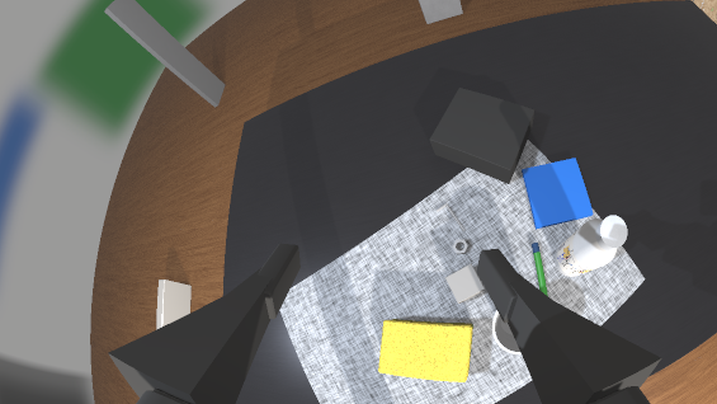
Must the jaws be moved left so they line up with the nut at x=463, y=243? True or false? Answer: false
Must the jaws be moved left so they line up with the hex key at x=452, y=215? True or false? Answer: false
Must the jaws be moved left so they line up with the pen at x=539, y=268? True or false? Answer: false
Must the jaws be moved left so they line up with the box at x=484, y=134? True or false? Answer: false
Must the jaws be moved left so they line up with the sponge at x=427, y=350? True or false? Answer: false
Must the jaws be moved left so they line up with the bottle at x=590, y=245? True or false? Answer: false
